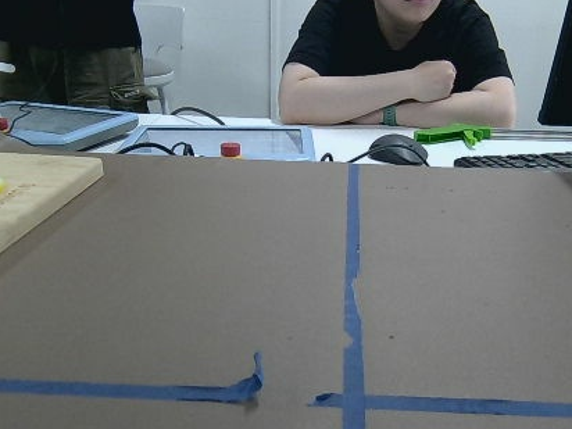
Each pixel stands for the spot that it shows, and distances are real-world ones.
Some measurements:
distance from the spot at (x=371, y=115) to the spot at (x=422, y=56) is roughly 7.0 inches
The camera's distance to the spot at (x=422, y=56) is greater than its distance to the spot at (x=29, y=311) by 38.2 inches.
For the spot at (x=371, y=115) versus the spot at (x=525, y=320), closer to the camera is the spot at (x=525, y=320).
